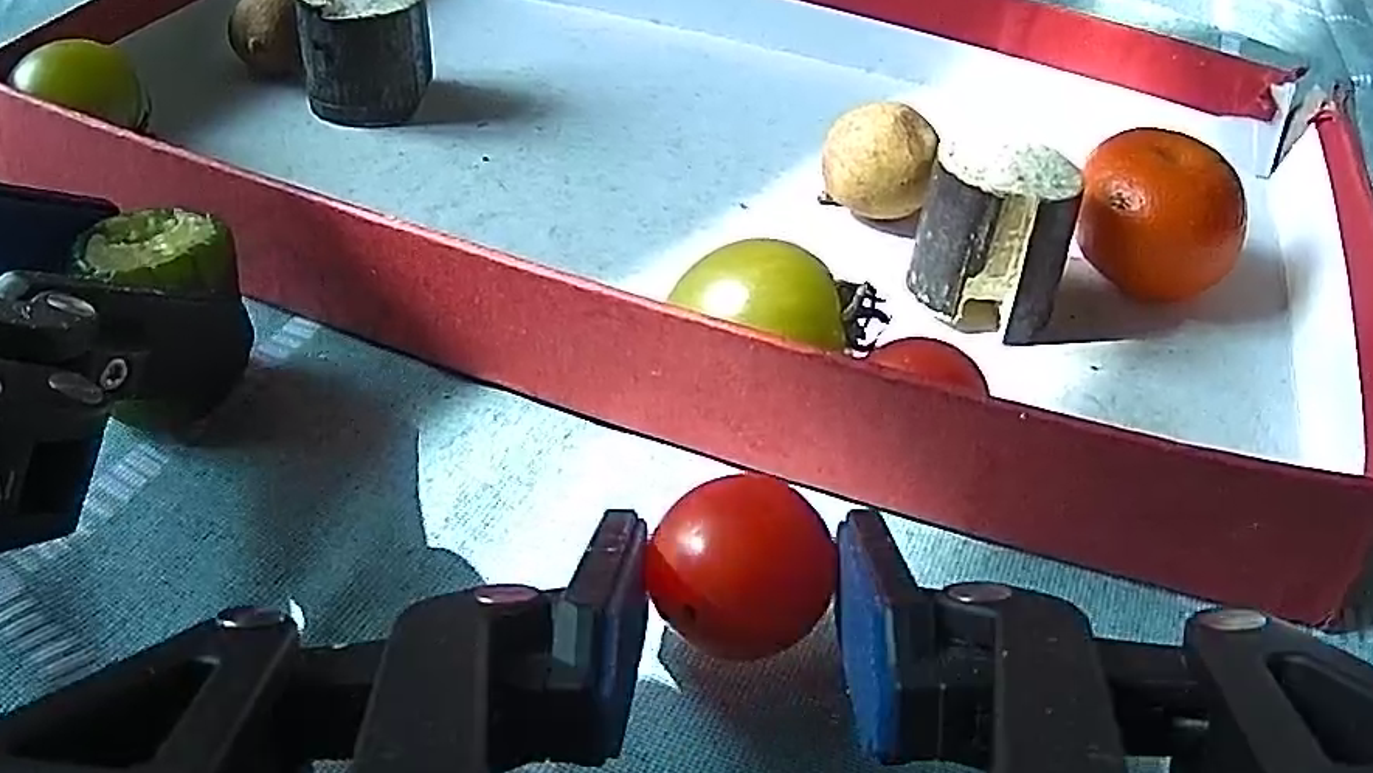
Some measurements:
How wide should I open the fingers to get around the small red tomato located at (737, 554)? I'd put it at 0.9 inches.
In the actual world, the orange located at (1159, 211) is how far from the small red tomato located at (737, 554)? That's roughly 6.1 inches.
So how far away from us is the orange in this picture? It's roughly 9.9 inches from the lens.
